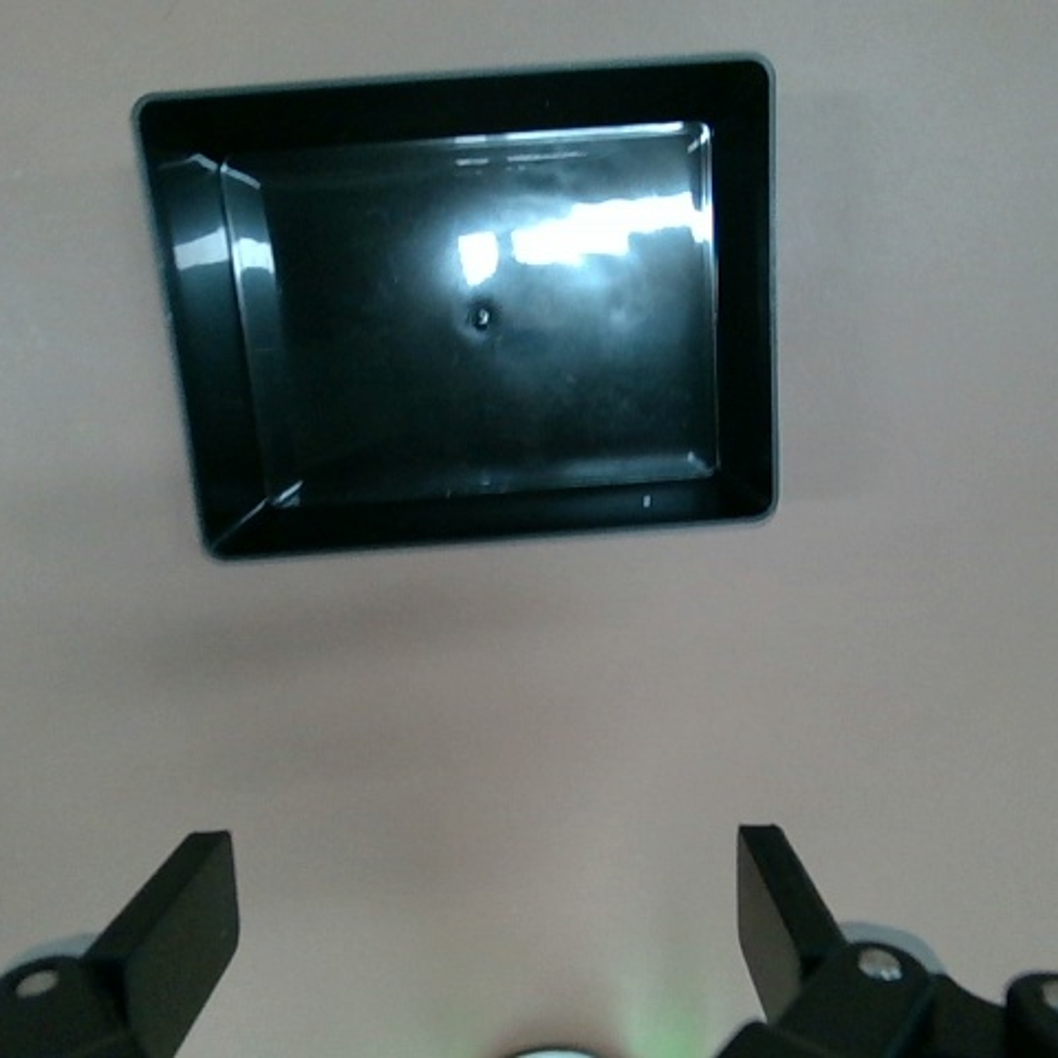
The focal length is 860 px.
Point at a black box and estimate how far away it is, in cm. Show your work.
Position in the image: (768, 287)
Edge pixels: (172, 328), (775, 289)
Size in the image = sqrt((775 - 172)**2 + (328 - 289)**2) = 604 px
Real size ~ 33.4 cm
Depth = focal length * real size / size in the image = 860 * 33.4 / 604 = 47.6 cm
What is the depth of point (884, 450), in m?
0.564
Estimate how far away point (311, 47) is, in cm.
50.3
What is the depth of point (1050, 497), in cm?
57.3
